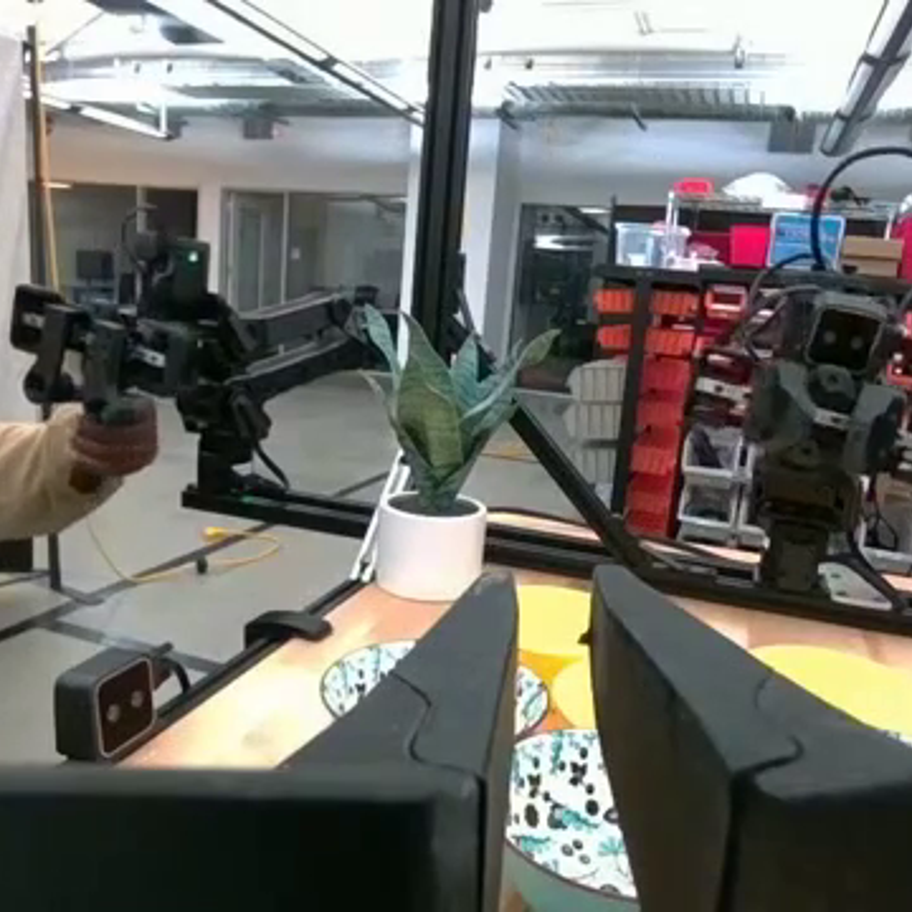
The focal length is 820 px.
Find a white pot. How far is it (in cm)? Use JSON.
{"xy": [429, 545], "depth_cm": 70.2}
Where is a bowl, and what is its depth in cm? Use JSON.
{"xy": [566, 839], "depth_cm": 32.7}
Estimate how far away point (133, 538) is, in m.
3.310
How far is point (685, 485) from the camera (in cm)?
268.4
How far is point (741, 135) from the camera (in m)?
5.170
